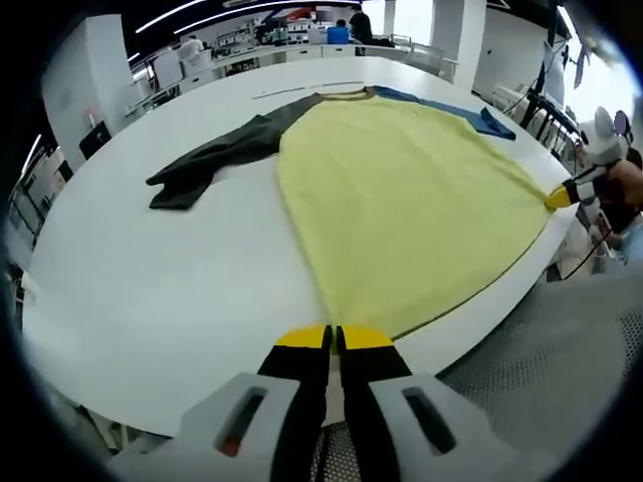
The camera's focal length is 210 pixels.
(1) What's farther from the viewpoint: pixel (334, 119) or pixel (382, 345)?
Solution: pixel (334, 119)
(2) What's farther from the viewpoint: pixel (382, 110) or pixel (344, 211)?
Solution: pixel (382, 110)
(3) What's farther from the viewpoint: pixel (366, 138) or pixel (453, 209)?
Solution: pixel (366, 138)
